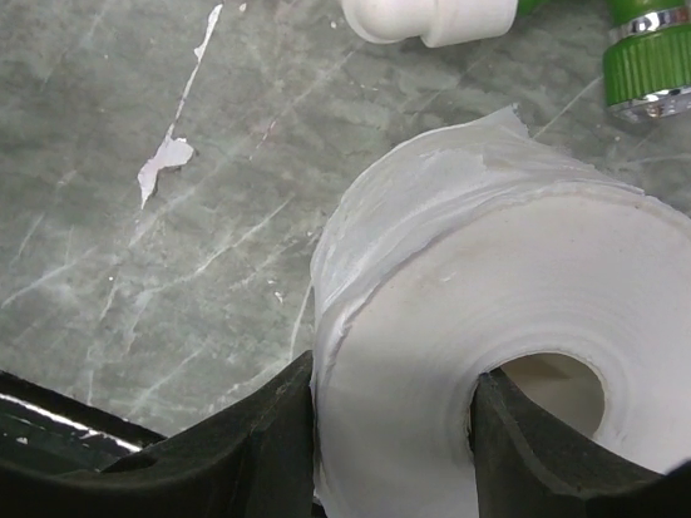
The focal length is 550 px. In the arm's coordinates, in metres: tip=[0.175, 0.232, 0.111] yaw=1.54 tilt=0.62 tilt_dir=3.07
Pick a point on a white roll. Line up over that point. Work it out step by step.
White roll: pixel (499, 257)
Spot straight below the gripper: (397, 364)
Offset right in the picture ≈ 0.022 m
Offset up in the picture ≈ 0.035 m
Picture right, in the arm's axes = (cos(yaw), sin(yaw)) = (cos(1.54), sin(1.54)) = (0.031, 1.000)
Picture up, in the arm's axes = (-sin(yaw), cos(yaw)) = (-1.000, 0.031)
Move = offset right × picture right + offset up × picture up = 0.022 × (0.031, 1.000) + 0.035 × (-1.000, 0.031) = (-0.034, 0.023) m
Goal = tip + move = (0.175, 0.232) + (-0.034, 0.023) = (0.141, 0.255) m
Length of the move = √((-0.034)² + 0.023²) = 0.041 m
Already lined up (within 0.02 m)? 0.041 ≥ 0.02, so no
